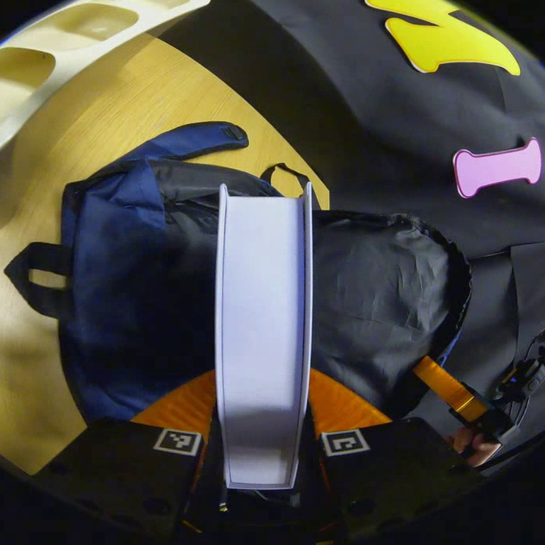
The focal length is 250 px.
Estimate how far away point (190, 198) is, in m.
0.245
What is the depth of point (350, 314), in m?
0.197
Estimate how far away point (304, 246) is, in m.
0.098
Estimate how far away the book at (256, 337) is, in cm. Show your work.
True size ≈ 3.8 cm
Opposite edges: (215, 337), (311, 337)
Size in pixels = 311 - 215 = 96 px
Distance from the camera = focal length × true size / size in pixels = 250 × 3.8 / 96 = 9.9 cm
